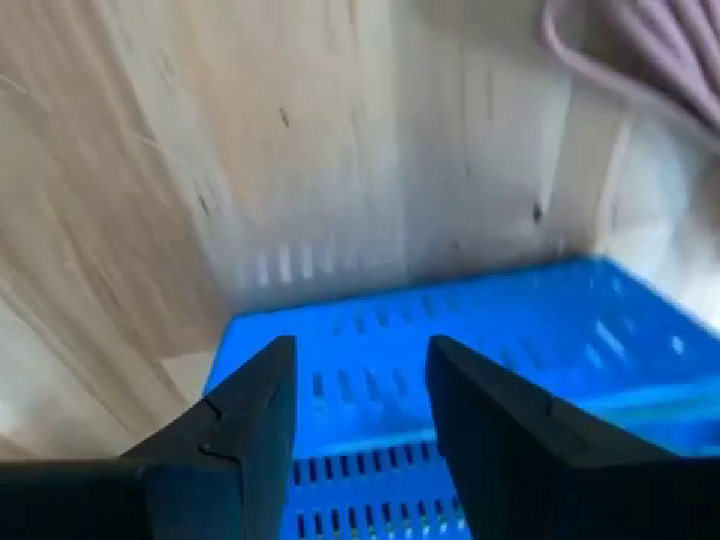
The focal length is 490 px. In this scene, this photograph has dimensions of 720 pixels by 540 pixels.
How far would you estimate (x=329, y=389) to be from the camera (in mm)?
129

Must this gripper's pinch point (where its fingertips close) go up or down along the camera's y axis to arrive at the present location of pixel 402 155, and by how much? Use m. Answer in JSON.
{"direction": "up", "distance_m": 0.050}

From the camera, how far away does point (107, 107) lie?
107mm

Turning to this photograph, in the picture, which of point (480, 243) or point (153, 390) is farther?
point (153, 390)

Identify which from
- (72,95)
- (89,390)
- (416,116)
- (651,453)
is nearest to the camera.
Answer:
(651,453)

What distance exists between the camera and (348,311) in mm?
158

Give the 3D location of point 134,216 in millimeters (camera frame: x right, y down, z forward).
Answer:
(-62, -15, 128)

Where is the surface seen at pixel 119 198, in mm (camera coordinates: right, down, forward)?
(-63, -19, 123)

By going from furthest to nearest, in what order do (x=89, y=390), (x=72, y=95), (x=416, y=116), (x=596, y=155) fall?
1. (x=89, y=390)
2. (x=596, y=155)
3. (x=416, y=116)
4. (x=72, y=95)

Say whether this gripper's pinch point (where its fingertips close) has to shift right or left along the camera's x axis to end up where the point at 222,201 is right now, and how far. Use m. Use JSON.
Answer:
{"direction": "left", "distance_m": 0.039}

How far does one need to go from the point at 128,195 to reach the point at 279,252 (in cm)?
4.6

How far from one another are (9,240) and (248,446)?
10.8 cm

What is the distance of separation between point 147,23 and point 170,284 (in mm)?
76

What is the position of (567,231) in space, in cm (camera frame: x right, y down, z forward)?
(6.7, -1.3, 16.4)

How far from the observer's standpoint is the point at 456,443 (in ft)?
0.29

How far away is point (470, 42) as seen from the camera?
0.12 m

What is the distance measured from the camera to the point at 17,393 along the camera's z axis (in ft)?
0.55

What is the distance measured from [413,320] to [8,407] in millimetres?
155

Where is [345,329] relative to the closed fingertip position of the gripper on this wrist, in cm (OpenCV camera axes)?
(-0.6, -0.1, 4.0)

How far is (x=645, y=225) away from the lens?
0.17m

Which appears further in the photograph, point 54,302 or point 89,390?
point 89,390

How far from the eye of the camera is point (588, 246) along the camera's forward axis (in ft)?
0.56

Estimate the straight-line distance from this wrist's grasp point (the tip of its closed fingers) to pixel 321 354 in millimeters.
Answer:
34

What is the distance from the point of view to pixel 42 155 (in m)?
0.11

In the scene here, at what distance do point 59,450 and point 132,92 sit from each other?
169mm

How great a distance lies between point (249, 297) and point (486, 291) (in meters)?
0.08

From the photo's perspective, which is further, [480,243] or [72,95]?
[480,243]
